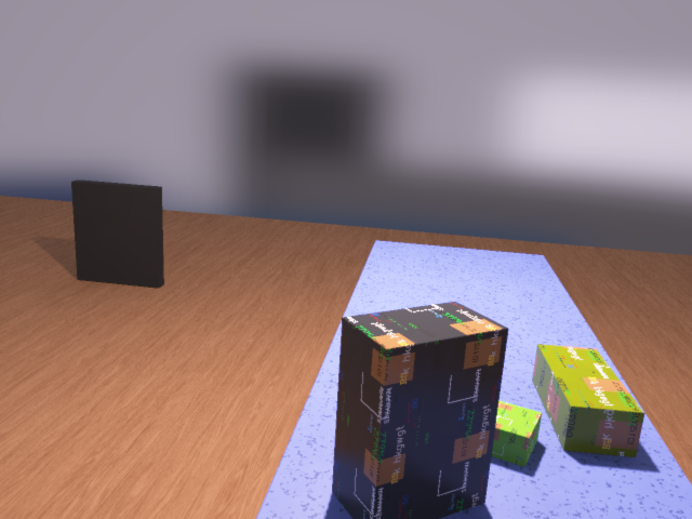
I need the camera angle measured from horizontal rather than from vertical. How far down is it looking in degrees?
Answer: Around 15 deg.
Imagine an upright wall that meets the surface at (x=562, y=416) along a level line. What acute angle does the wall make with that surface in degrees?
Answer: Around 0 deg.
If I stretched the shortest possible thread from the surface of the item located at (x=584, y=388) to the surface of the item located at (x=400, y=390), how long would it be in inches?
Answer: Around 7.3 inches.
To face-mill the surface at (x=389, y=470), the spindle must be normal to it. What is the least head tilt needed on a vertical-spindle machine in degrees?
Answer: Around 90 deg.
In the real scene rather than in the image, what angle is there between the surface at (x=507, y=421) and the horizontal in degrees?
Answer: Around 0 deg.
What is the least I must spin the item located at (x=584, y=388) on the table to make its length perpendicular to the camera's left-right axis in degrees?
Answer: Around 4 deg.
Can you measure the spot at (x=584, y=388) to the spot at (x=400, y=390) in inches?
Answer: Around 16.3 inches.
